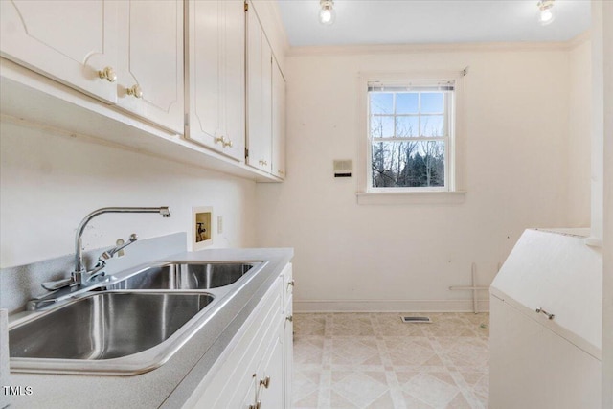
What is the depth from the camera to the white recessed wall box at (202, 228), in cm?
177.1
